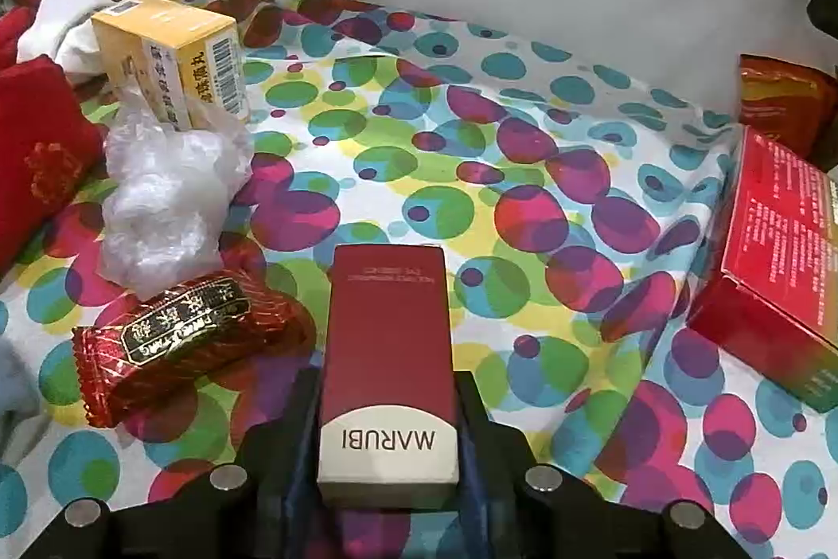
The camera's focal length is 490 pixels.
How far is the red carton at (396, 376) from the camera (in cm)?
10.6
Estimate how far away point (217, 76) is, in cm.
17.5
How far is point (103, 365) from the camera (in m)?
0.112
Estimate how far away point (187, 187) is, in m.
0.132
